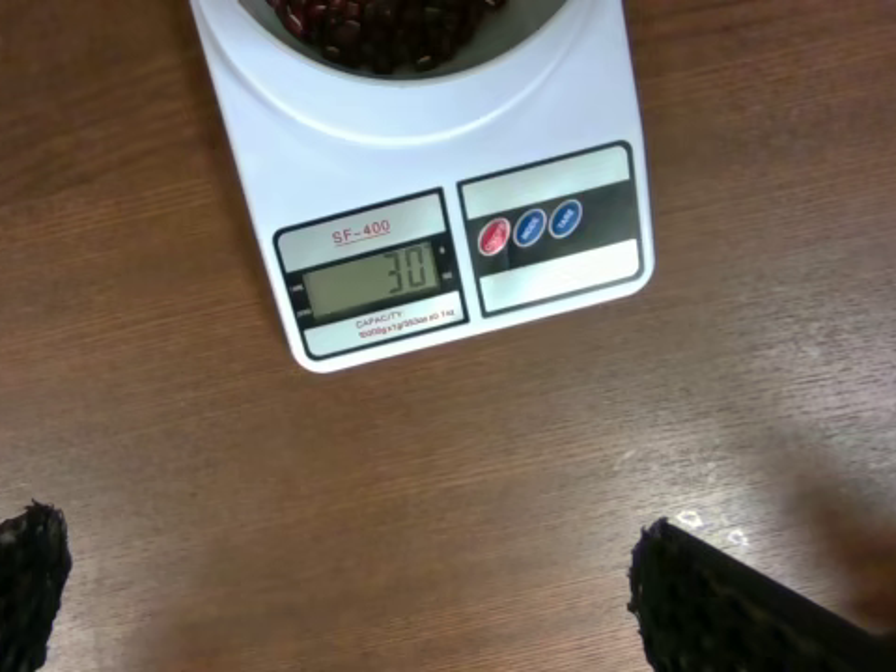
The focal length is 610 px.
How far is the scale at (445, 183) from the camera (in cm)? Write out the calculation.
Real span ≈ 15.3 cm
Edges: (244, 190), (635, 93)
Apparent span = sqrt((635 - 244)^2 + (190 - 93)^2) = 403 px
Depth = focal length * real span / apparent span = 610 * 15.3 / 403 = 23.2 cm
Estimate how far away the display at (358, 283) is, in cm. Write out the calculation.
Real span ≈ 5.1 cm
Edges: (309, 295), (433, 265)
Apparent span = sqrt((433 - 309)^2 + (295 - 265)^2) = 128 px
Depth = focal length * real span / apparent span = 610 * 5.1 / 128 = 24.3 cm
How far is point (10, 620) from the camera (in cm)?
8.1
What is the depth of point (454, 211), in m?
0.236
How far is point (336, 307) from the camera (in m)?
0.245
